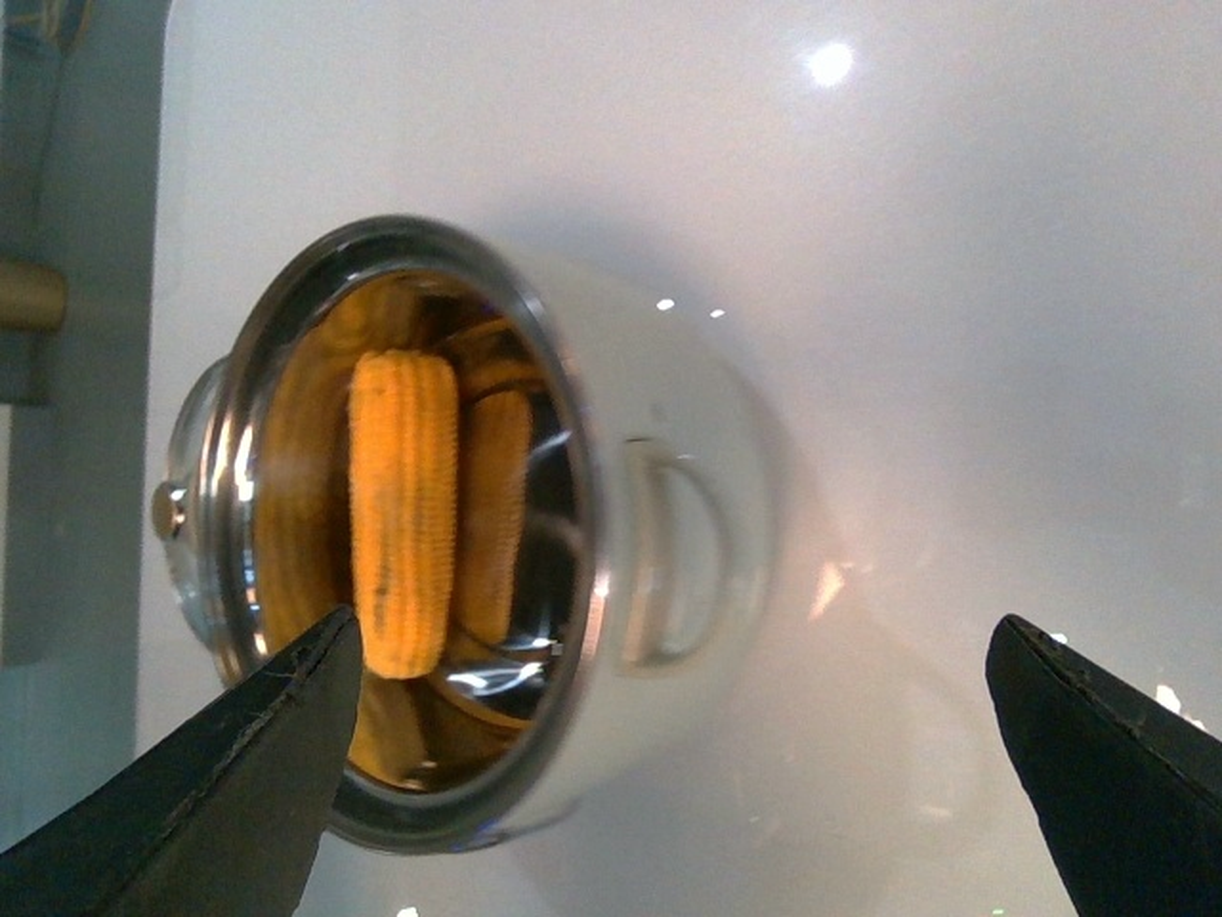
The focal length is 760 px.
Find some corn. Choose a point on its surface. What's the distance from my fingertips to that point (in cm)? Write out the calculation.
Where the fingertips would meet: at (671, 638), depth ≈ 10.0 cm
Corn: at (405, 392), depth ≈ 33.8 cm
Ahead = object depth - fingertip depth = 33.8 - 10.0 = 23.8 cm
Right of the fingertips ≈ -9.9 cm
Down from the fingertips ≈ -5.6 cm
Distance = √(ahead² + right² + down²) = √(23.8² + (-9.9)² + (-5.6)²) = 26.4 cm
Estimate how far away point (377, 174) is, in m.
0.512
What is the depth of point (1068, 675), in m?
0.086
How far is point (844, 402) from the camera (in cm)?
33.0
